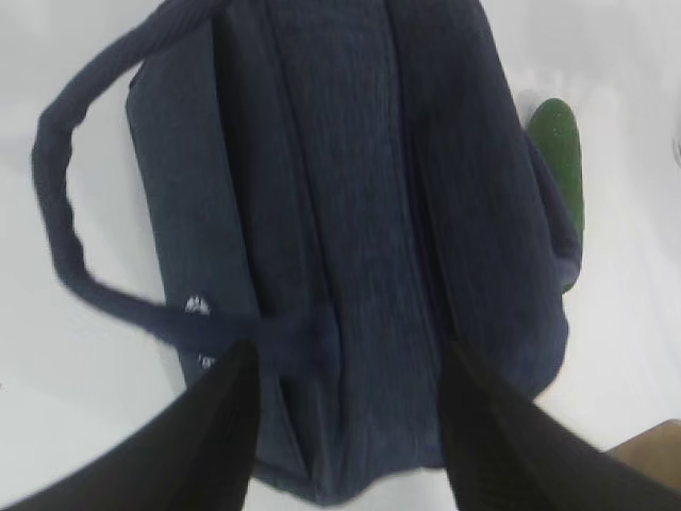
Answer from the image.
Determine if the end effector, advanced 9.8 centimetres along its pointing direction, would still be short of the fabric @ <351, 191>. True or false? False
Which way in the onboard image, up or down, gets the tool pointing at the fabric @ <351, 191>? up
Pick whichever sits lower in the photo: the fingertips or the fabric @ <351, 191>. The fingertips
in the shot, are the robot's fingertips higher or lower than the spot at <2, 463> Higher
